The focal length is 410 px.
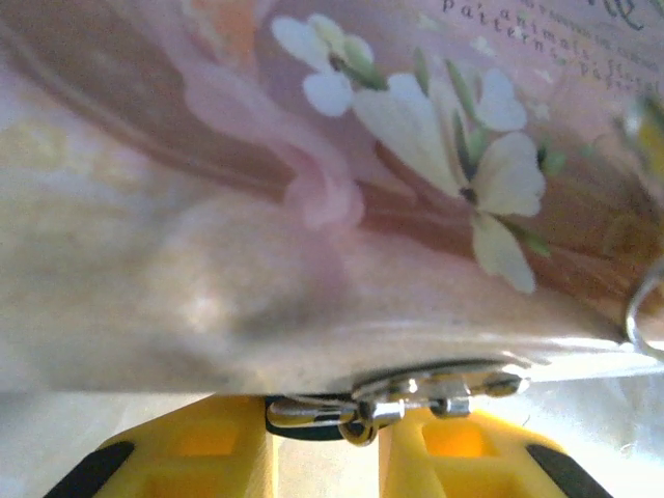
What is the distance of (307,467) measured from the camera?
10.9cm

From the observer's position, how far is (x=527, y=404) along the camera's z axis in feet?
0.49

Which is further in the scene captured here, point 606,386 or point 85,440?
point 606,386

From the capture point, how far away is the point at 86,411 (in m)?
0.09

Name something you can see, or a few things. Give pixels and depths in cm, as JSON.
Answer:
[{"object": "silvery padlock", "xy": [420, 388], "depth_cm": 5.7}]

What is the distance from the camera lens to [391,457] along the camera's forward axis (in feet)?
0.23

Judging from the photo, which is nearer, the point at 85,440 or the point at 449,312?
the point at 449,312

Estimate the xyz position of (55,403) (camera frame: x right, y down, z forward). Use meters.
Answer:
(-0.060, 0.033, 0.090)

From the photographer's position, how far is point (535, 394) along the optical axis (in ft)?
0.51

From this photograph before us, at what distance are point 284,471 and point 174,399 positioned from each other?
0.03 metres

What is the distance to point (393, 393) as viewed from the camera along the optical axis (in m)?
0.06

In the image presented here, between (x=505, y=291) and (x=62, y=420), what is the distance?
3.73 inches

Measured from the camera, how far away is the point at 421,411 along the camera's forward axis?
0.07 metres

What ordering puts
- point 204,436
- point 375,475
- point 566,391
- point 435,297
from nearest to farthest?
point 435,297 < point 204,436 < point 375,475 < point 566,391

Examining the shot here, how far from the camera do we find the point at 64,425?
8.9cm

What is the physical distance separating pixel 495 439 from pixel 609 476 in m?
0.14

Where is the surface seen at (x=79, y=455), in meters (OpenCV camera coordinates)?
(-0.054, 0.045, 0.088)

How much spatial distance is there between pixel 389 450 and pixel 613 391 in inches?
6.07
